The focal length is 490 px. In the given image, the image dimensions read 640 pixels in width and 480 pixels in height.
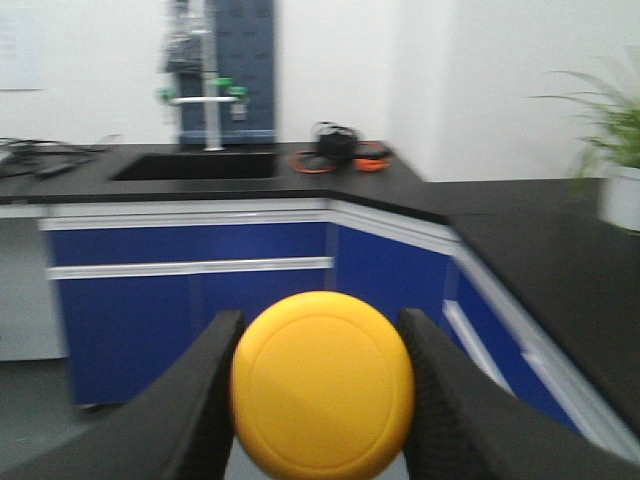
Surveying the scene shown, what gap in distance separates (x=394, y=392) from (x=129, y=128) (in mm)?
2117

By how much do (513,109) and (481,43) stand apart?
205mm

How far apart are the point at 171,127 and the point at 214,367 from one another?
206.5 centimetres

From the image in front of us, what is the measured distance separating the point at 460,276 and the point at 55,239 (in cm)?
110.1

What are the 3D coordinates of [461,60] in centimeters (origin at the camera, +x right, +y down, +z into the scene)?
(38.1, -43.8, 132.7)

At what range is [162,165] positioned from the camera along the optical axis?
5.645ft

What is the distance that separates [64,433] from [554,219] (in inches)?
61.69

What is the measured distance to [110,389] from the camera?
5.169 ft

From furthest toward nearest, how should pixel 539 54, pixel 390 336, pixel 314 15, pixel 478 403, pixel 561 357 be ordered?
pixel 314 15 → pixel 539 54 → pixel 561 357 → pixel 390 336 → pixel 478 403

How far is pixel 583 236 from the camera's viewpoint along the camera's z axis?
1045mm

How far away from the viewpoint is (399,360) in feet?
0.330

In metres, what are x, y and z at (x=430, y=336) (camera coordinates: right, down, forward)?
(0.023, 0.023, 0.101)

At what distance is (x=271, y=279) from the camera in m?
1.492

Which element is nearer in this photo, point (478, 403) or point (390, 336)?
point (478, 403)

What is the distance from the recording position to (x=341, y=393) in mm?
94

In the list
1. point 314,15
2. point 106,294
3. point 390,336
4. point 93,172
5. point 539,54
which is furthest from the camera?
point 314,15

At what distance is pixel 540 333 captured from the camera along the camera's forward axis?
2.526 ft

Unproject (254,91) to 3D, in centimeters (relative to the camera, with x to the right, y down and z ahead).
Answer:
(-25.2, -51.8, 193.2)

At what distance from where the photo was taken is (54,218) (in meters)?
1.377

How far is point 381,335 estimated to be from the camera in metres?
0.102

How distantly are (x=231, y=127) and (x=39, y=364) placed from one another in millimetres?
1182

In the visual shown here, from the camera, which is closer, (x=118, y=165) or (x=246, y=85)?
(x=118, y=165)
